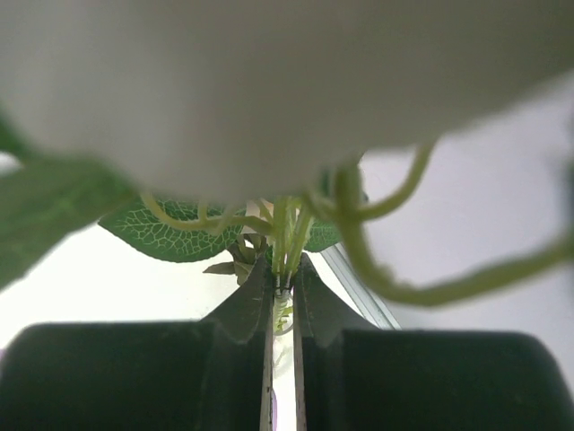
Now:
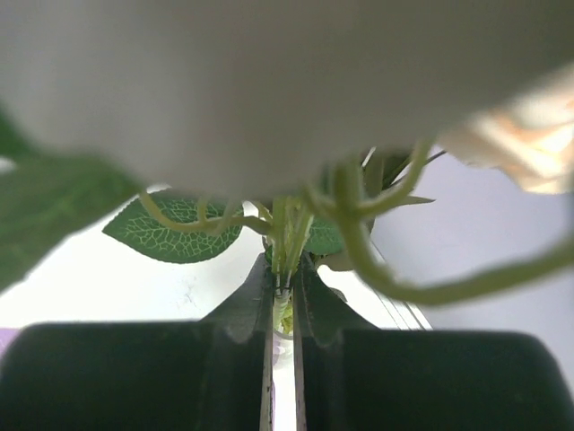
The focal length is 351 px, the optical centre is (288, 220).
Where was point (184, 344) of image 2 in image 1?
on the gripper
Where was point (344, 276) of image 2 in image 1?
hidden
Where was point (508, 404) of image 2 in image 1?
on the gripper
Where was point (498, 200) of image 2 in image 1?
[460, 238]
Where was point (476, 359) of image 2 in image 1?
on the gripper
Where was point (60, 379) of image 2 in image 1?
on the gripper
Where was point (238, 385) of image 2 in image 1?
on the gripper
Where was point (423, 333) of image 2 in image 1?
on the gripper
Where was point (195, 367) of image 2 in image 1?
on the gripper
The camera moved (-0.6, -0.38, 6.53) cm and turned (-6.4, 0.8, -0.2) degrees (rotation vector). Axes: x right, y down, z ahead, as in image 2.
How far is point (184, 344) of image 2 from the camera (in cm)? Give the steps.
Same point in image 1: it moves with the camera, so can't triangulate
Estimated depth ≈ 3.3 cm
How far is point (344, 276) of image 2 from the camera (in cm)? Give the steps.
Same point in image 1: hidden, so can't triangulate
Estimated depth ≈ 43.2 cm
